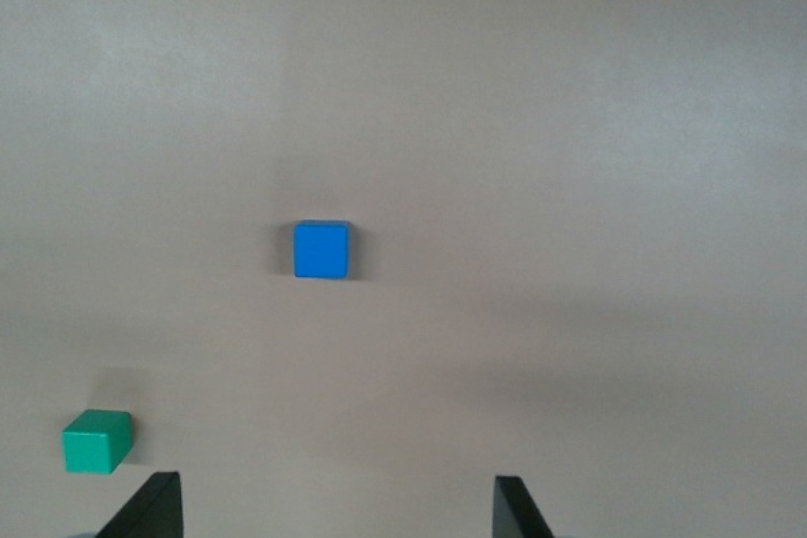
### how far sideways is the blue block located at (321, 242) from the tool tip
Left 0.038 metres.

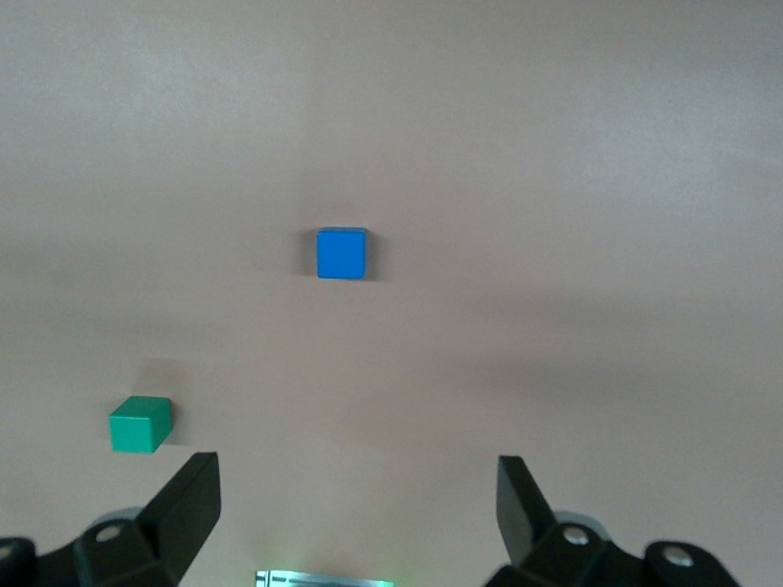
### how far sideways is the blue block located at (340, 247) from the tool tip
Left 0.042 metres.

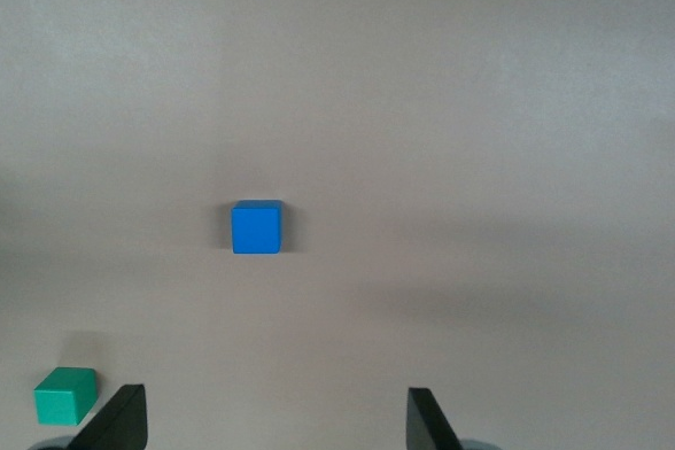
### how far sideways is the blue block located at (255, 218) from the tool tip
Left 0.043 metres.

